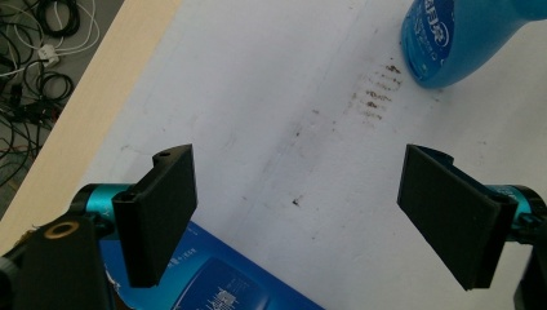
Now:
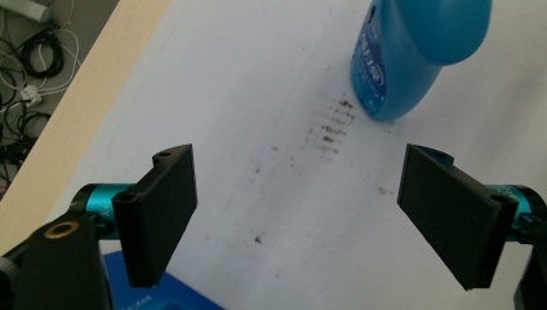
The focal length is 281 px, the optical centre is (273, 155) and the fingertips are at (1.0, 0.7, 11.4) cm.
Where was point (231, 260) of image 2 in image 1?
[268, 220]
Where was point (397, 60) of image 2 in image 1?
[475, 15]
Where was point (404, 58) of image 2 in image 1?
[484, 13]
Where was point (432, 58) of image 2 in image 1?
[526, 10]
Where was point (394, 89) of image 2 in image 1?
[458, 51]
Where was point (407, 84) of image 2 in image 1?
[475, 45]
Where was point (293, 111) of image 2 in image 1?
[337, 75]
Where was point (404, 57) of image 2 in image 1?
[485, 12]
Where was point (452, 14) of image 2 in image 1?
out of view
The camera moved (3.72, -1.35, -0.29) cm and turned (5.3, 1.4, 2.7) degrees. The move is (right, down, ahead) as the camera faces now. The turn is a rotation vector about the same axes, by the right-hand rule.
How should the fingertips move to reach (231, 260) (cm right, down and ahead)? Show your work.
In image 1: (268, 220)
Lens distortion: small
Corrected for the turn = (268, 220) rotated by (-5.3, -1.4, -2.7) degrees = (265, 248)
Shift in x = 265 - 231 = 34 px
Pixels from centre = 265 - 273 = -8 px
Depth = (focal length · move right - pixels from centre · move ahead) / shift = (281 · 3.72 - (-8) · (-0.29)) / 34 = (1045.32 - 2.32) / 34 = 1043 / 34 = 30.7 cm
Right of the camera = (x - centre x) · depth / focal length = (231 - 273) · 30.7 / 281 = -4.6 cm
Down from the camera = (y - centre y) · depth / focal length = (260 - 155) · 30.7 / 281 = 11.5 cm
Offset = (right, down, depth) - fingertips = (-4.6, 11.5, 30.7) - (1.0, 0.7, 11.4) = (-5.6, 10.8, 19.3) cm
Is that point where the fingertips would close? no
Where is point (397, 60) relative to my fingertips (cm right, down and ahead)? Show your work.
In image 1: (475, 15)
Lens distortion: small
Corrected for the turn = (475, 15) rotated by (-5.3, -1.4, -2.7) degrees = (451, 40)
Shift in x = 451 - 397 = 54 px
Pixels from centre = 451 - 273 = 178 px
Depth = (focal length · move right - pixels from centre · move ahead) / shift = (281 · 3.72 - 178 · (-0.29)) / 54 = (1045.32 - (-51.62)) / 54 = 1096.94 / 54 = 20.3 cm
Right of the camera = (x - centre x) · depth / focal length = (397 - 273) · 20.3 / 281 = 9.0 cm
Down from the camera = (y - centre y) · depth / focal length = (60 - 155) · 20.3 / 281 = -6.9 cm
Offset = (right, down, depth) - fingertips = (9.0, -6.9, 20.3) - (1.0, 0.7, 11.4) = (8.0, -7.6, 8.9) cm
Is that point where the fingertips would close? no
